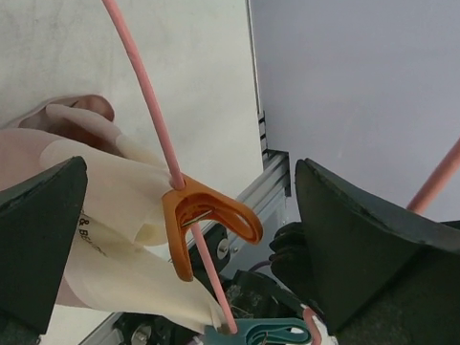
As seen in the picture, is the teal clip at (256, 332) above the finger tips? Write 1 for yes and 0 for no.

0.

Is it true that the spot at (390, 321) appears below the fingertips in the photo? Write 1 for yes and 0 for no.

1.

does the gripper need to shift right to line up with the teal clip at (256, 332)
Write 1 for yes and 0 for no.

1

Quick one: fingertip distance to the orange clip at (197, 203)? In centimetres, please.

About 1.6 cm.

